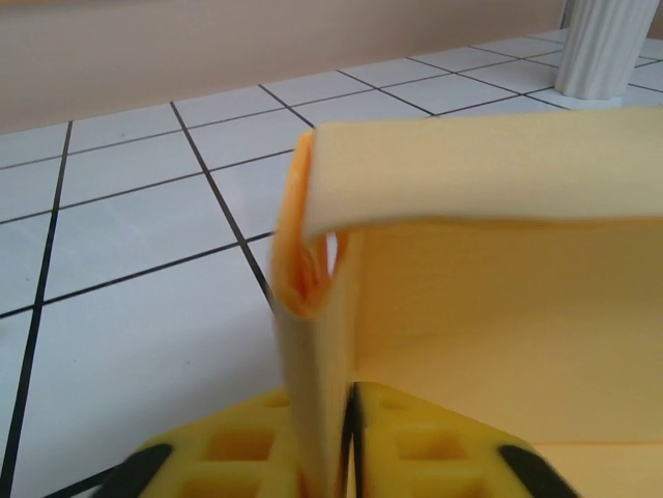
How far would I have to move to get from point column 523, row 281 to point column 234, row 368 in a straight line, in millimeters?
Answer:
about 110 mm
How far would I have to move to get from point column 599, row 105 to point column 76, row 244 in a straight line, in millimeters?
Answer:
about 414 mm
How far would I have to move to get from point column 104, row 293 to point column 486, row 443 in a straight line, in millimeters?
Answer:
about 188 mm
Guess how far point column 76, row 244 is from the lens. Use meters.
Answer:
about 0.231 m
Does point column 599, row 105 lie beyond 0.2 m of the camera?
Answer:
yep
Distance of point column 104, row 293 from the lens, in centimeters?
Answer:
about 19.6 cm
